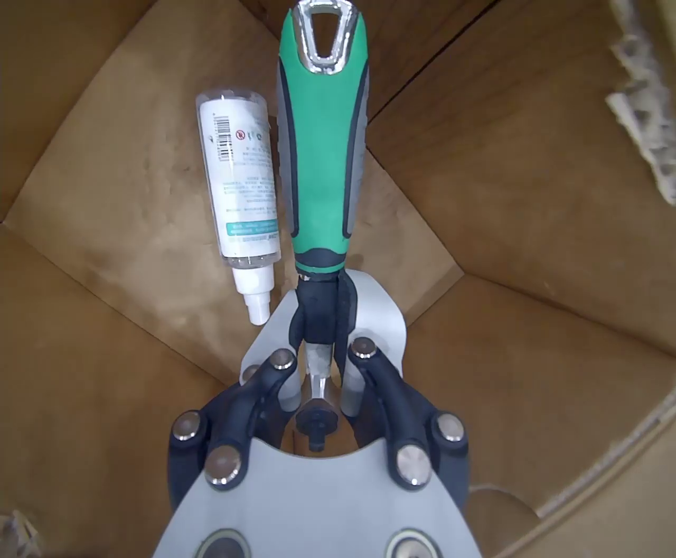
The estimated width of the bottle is 39 mm.
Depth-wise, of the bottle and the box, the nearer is the box.
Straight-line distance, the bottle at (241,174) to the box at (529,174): 145 mm.
